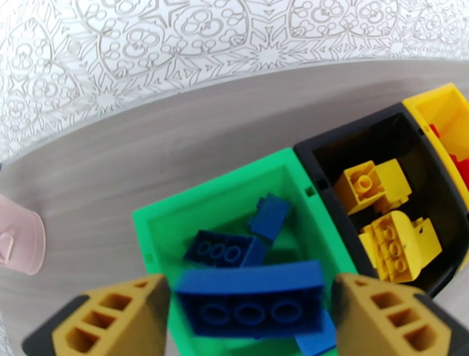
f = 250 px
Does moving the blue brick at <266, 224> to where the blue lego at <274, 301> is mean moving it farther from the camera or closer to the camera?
closer
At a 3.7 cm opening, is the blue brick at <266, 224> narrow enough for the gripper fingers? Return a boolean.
true
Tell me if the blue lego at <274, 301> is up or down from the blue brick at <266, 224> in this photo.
down
